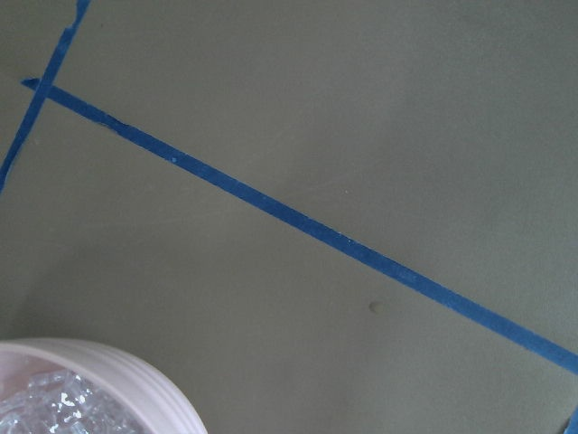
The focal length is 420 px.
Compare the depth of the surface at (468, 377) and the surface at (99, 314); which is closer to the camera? surface at (468, 377)
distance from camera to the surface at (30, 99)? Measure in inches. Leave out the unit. 11.7
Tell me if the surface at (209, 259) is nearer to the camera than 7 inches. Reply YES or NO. NO.
